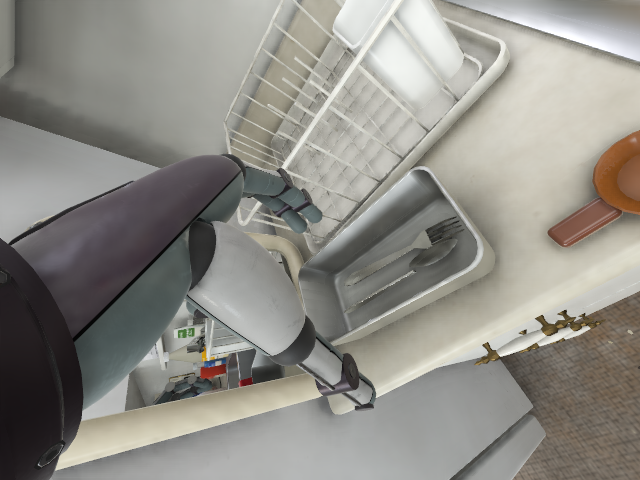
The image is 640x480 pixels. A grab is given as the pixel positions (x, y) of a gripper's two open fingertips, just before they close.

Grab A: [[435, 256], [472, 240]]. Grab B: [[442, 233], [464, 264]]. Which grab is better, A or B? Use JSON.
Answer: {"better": "B", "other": "finger_hits_object"}

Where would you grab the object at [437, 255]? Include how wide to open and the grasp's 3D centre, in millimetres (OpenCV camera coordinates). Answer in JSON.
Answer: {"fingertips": [[428, 242], [454, 271]], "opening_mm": 44, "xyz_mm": [135, 18, 291]}

